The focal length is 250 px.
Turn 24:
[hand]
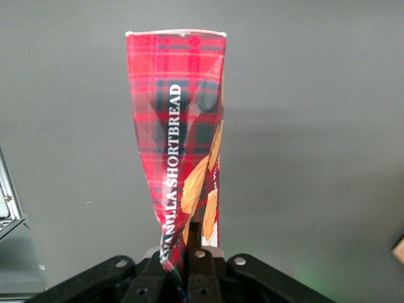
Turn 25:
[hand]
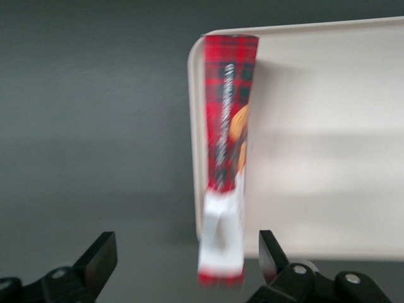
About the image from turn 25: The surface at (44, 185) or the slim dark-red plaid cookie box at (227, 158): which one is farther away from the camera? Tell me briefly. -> The surface at (44, 185) lies farther out.
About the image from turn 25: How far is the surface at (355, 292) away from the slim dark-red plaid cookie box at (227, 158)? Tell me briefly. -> About 119 mm apart.
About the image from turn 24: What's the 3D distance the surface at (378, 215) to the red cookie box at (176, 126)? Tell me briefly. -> Close to 724 mm.
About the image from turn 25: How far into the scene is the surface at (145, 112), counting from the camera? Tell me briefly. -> About 300 mm from the camera.
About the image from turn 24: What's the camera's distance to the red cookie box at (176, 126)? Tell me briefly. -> Roughly 93 mm.
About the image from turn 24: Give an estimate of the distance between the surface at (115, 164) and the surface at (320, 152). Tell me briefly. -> Approximately 487 mm.
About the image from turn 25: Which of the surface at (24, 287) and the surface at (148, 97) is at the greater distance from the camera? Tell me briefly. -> The surface at (148, 97), it's more distant.
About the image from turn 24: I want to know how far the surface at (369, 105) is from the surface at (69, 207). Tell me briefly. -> Roughly 760 mm.
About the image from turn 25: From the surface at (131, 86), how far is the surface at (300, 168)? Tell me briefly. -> About 227 mm, straight-line.
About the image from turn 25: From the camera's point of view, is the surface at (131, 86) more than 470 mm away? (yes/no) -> No
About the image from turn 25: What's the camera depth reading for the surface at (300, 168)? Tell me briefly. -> I'd estimate 292 mm.
